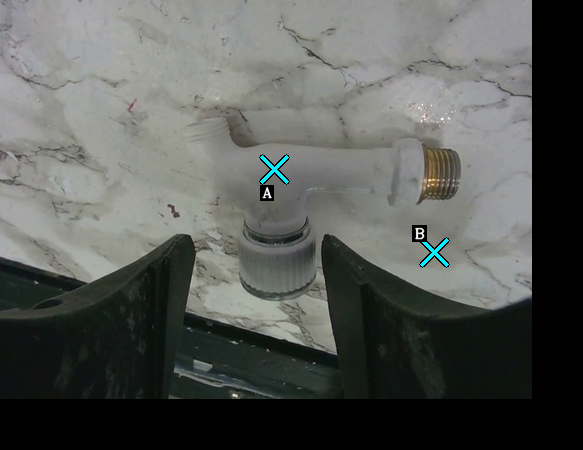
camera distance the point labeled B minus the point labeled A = 3.6 centimeters
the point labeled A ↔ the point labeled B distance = 9.9 centimeters
